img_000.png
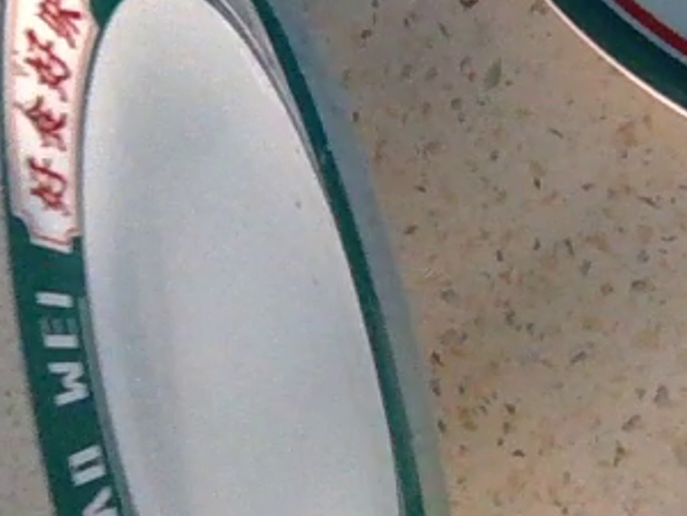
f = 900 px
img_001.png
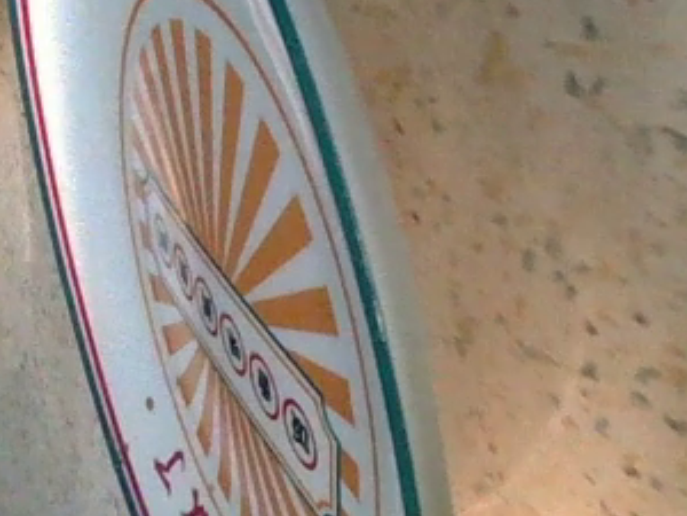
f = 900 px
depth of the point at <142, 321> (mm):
200
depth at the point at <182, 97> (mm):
156
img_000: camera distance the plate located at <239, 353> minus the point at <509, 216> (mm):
29
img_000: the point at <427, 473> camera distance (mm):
75
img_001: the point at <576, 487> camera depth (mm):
118
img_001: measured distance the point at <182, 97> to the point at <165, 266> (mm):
41
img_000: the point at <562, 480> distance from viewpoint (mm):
140
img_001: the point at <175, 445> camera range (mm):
199
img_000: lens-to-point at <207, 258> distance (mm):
171
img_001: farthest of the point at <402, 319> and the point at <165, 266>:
point at <165, 266>
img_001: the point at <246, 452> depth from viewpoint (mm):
171
